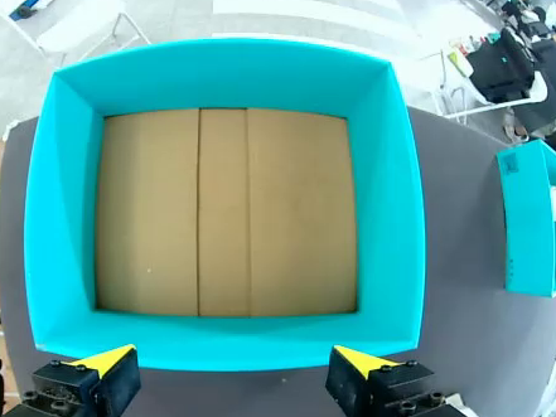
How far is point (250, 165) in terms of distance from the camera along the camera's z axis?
0.344m

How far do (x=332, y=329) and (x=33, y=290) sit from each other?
0.312 m

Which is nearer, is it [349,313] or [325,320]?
[325,320]

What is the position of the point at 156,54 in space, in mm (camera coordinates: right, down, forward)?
(-116, -167, 225)

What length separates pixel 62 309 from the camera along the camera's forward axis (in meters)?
0.201

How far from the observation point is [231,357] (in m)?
0.191

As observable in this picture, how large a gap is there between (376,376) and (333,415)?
36.5 cm

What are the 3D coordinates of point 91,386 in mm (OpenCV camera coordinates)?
(-56, 53, 53)

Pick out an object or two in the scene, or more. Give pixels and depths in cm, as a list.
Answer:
- shoebox (226,61): 25.4 cm

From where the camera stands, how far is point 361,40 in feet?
4.436

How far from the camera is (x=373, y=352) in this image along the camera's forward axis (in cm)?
20.0

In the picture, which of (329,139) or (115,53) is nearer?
(115,53)

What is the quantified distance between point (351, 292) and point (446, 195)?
251 millimetres

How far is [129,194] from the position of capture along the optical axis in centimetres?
31.2

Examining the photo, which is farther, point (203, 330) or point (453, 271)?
point (453, 271)

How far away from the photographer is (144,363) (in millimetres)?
167

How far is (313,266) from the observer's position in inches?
13.39

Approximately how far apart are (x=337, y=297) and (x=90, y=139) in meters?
0.397
